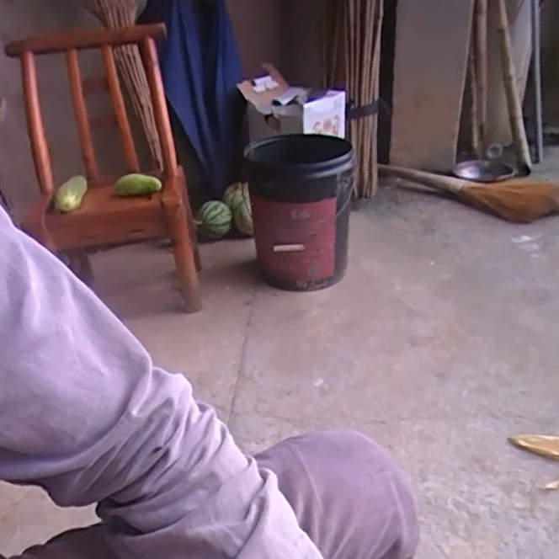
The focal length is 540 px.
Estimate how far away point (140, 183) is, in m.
1.35
